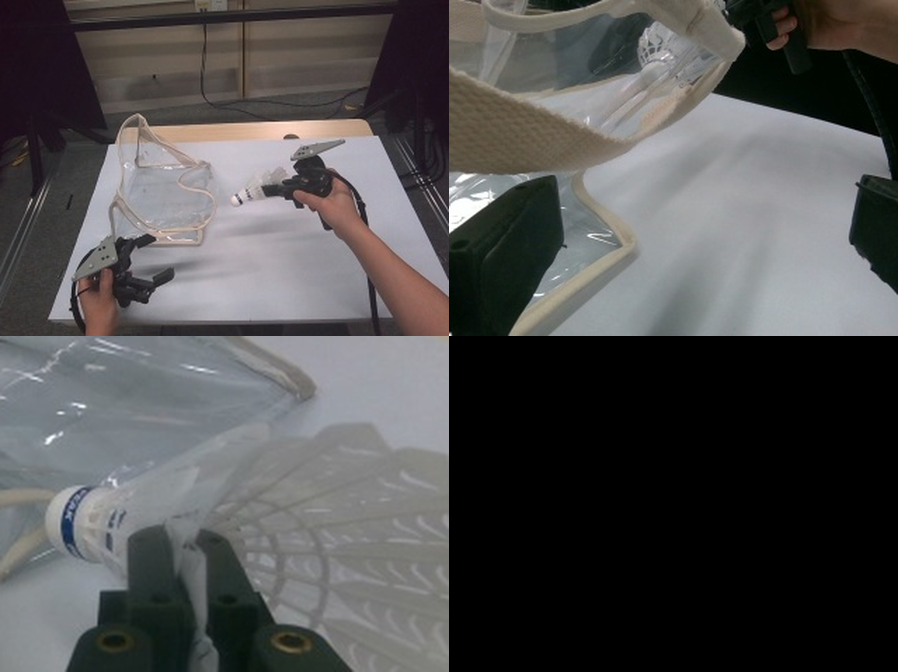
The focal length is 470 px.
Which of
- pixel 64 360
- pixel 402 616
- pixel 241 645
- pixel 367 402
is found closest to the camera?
pixel 241 645

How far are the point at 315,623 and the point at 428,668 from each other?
0.03 m

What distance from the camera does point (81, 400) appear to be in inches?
14.37

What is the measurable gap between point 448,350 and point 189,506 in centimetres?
28.3

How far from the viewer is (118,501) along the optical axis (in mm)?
155

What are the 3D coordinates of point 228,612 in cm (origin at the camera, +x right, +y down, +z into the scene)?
(0.1, 1.8, 7.7)

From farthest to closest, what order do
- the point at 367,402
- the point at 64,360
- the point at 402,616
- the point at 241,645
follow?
1. the point at 64,360
2. the point at 367,402
3. the point at 402,616
4. the point at 241,645

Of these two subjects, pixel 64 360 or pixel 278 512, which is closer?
pixel 278 512

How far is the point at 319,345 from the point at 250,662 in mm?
340

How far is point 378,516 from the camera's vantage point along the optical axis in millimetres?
154

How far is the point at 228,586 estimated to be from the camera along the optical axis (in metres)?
0.08

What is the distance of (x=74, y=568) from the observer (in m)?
0.26

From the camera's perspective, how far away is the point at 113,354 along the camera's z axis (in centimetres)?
39.5

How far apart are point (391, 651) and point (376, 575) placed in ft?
0.07

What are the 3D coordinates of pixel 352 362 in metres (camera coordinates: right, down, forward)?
(0.086, -0.097, 0.356)

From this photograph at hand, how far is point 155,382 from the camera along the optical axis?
0.37m

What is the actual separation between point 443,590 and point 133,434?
0.771 feet

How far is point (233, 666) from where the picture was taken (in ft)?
0.25

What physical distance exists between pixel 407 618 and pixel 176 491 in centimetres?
7.8

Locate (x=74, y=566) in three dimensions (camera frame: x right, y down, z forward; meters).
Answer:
(-0.087, 0.036, 0.263)

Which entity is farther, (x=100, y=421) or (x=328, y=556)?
(x=100, y=421)

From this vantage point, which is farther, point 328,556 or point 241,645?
point 328,556

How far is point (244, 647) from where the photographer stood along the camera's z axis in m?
0.08
